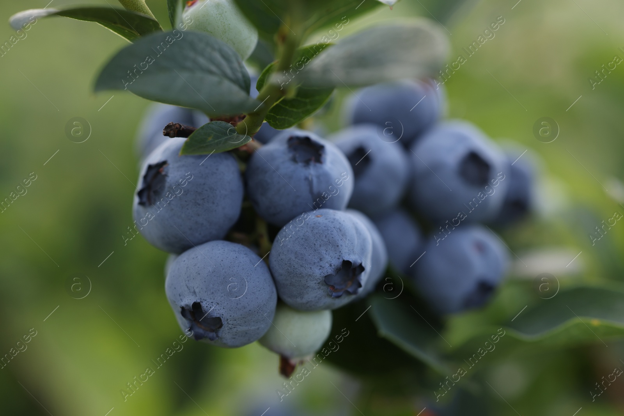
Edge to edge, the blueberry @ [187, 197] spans 1.5 centimeters.
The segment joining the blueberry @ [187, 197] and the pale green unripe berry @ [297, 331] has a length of 2.5 centimeters.
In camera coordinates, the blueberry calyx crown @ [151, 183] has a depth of 8.8 centimeters.
